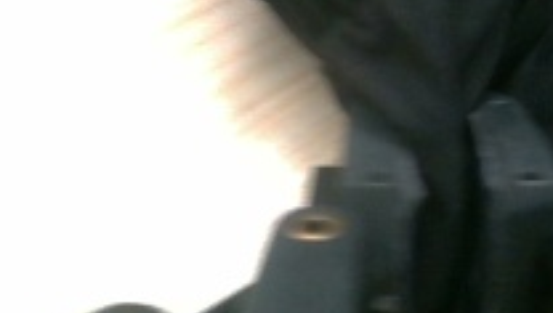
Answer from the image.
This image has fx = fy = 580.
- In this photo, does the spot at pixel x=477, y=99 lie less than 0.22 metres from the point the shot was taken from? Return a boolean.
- True
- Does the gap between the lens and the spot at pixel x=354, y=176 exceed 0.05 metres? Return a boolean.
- True
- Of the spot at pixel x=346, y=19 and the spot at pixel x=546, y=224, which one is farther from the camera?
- The spot at pixel x=346, y=19
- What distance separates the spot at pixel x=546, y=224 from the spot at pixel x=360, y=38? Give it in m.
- 0.042 metres
